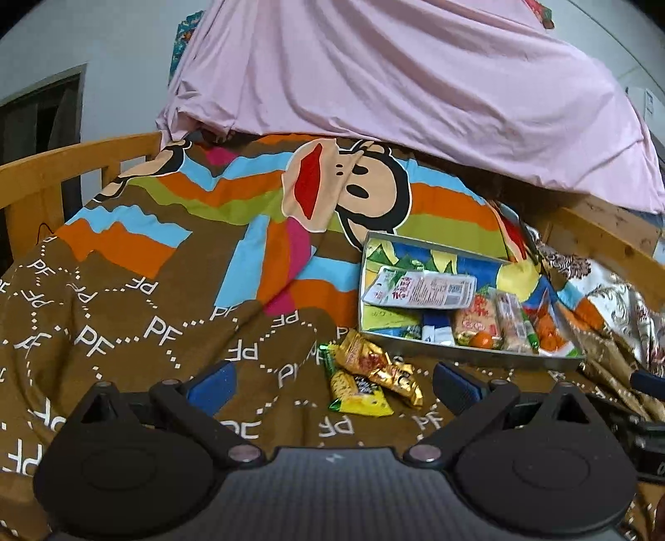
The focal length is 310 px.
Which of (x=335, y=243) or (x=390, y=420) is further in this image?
(x=335, y=243)

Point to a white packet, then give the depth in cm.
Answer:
(420, 289), 43.7 cm

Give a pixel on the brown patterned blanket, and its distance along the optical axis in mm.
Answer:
[124, 333], 224 mm

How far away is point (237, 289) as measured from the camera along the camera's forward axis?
343 mm

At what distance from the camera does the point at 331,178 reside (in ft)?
1.871

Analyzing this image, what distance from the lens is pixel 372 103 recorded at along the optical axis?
693mm

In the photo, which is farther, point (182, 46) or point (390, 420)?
point (182, 46)

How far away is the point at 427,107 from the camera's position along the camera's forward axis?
66.2 cm

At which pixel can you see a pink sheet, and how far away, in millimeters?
[415,83], 654 millimeters

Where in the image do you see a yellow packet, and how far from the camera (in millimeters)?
(359,395), 267 millimeters

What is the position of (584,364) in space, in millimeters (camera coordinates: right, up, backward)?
(377, -114, -344)

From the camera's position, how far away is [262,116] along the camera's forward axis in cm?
72.2

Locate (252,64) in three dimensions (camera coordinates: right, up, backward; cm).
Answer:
(-24.2, 65.5, -70.1)

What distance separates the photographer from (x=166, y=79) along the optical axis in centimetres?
80.6

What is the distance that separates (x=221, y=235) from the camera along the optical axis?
1.387 feet

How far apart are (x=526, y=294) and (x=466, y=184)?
396 millimetres

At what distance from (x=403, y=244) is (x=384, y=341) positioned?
0.253 metres

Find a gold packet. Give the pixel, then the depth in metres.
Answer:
(374,366), 0.308 metres

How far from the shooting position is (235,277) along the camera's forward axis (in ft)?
1.177

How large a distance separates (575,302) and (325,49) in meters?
0.888

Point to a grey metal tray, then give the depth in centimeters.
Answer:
(477,354), 34.2 centimeters

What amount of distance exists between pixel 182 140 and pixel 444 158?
66.5 centimetres

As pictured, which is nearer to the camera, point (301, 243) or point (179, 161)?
point (301, 243)
